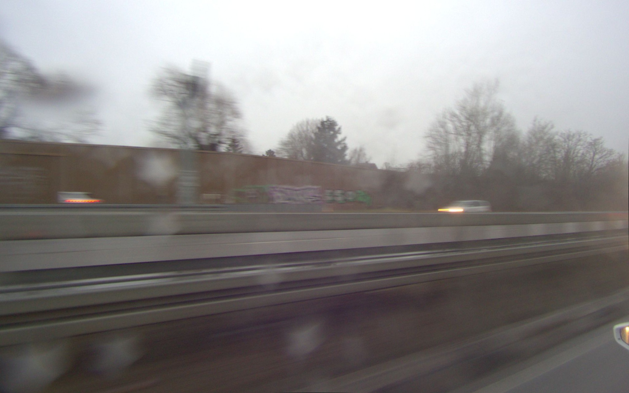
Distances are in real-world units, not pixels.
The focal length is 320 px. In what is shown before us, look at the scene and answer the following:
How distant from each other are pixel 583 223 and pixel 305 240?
7.00 metres

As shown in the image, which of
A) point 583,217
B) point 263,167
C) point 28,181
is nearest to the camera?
point 583,217

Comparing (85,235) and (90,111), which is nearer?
(85,235)

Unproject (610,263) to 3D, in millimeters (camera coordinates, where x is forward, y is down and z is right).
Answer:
(7463, 1427, 6792)

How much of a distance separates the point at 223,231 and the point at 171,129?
1170 inches

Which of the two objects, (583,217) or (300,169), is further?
(300,169)

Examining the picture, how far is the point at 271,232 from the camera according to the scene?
3.14 metres

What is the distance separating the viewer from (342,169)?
117ft

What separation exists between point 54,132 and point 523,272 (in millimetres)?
36123

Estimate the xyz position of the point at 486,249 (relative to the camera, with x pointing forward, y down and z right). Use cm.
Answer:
(465, 70, 244)

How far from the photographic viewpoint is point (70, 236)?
2.40 m

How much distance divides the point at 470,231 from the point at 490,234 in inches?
53.3

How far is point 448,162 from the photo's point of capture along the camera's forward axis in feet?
128

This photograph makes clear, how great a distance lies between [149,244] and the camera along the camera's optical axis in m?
2.66

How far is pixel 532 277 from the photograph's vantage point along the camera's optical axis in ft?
18.9

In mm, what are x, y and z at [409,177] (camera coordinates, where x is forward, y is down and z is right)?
(38960, -2445, 11233)

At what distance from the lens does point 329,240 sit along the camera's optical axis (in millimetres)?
3747

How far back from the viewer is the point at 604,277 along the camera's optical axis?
6.05 metres

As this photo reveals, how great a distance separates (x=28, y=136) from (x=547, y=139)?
60.5 m

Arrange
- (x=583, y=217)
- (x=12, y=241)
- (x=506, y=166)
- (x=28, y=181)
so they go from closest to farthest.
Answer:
(x=12, y=241) < (x=583, y=217) < (x=28, y=181) < (x=506, y=166)

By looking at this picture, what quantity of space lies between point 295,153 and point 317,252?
28.2m

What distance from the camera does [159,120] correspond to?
29.9m

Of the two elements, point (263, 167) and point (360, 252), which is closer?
point (360, 252)
